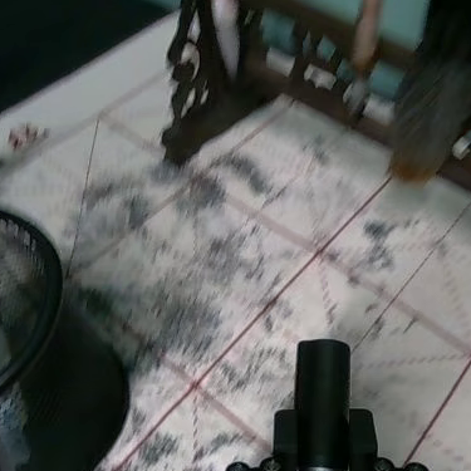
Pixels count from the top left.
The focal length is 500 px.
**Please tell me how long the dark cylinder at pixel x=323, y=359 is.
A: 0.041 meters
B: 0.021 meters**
A

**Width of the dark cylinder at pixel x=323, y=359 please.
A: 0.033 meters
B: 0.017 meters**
B

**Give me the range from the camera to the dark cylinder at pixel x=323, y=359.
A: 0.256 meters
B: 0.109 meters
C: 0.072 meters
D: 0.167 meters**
D

